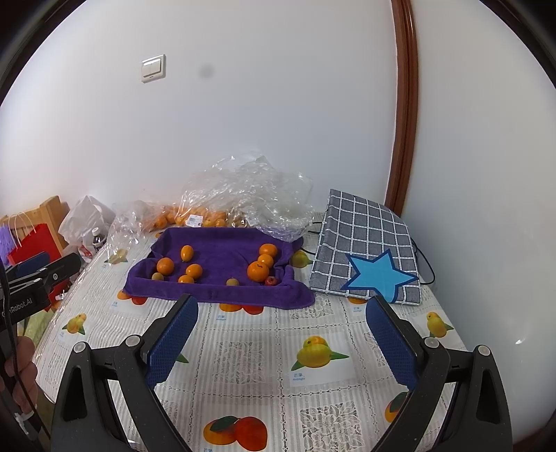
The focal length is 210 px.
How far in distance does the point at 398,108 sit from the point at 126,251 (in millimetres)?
937

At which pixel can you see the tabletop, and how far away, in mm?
[243, 348], 301 mm

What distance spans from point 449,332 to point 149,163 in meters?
0.943

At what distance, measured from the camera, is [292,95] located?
1.733 feet

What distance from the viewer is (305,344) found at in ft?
1.017

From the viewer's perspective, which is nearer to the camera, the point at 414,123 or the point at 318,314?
the point at 318,314

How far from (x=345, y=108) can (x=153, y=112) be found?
24.05 inches

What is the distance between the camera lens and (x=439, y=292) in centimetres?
45.8

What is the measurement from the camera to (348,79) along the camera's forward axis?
0.499 meters

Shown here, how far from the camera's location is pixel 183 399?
0.696ft

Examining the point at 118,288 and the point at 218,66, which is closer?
the point at 118,288

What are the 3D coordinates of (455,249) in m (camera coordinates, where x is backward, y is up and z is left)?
(-0.407, -0.031, -0.433)

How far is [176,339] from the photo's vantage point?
3.15 inches

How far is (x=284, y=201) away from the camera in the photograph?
54.5cm

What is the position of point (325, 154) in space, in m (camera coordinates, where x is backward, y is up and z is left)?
(-0.630, 0.259, -0.137)

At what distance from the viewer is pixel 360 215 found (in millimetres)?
542

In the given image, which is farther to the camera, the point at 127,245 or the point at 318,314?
the point at 127,245

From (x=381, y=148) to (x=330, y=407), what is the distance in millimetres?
712
